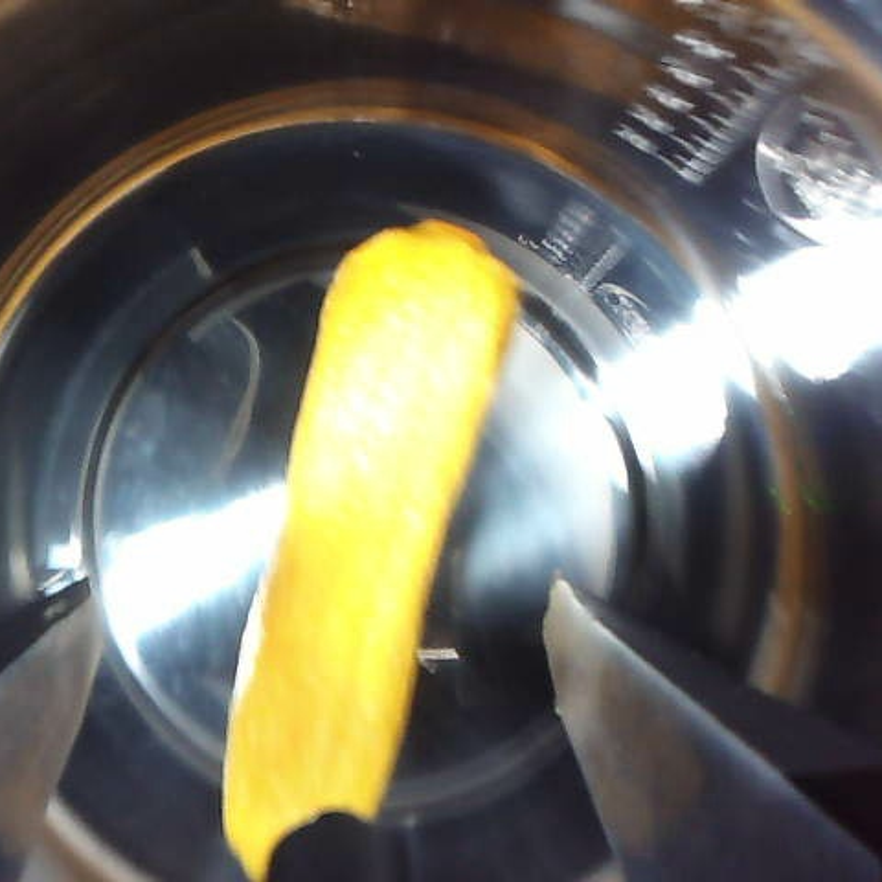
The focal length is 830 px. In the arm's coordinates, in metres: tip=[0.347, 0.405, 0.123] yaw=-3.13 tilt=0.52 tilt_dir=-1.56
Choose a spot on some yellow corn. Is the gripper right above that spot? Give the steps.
Yellow corn: at (373, 533)
Going straight down, the gripper lands at: (321, 594)
Offset right in the picture ≈ 0.009 m
Offset up in the picture ≈ 0.012 m
Picture right, in the arm's axes = (cos(yaw), sin(yaw)) = (cos(-3.13), sin(-3.13)) = (-1.000, -0.012)
Picture up, in the arm's axes = (-sin(yaw), cos(yaw)) = (0.012, -1.000)
Move = offset right * picture right + offset up * picture up = 0.009 * (-1.000, -0.012) + 0.012 * (0.012, -1.000) = (-0.009, -0.012) m
Goal = tip + move = (0.347, 0.405) + (-0.009, -0.012) = (0.338, 0.393) m
Distance to move = sqrt((-0.009)^2 + (-0.012)^2) = 0.015 m
Lined up (within 0.02 m)? 0.015 < 0.02, so yes
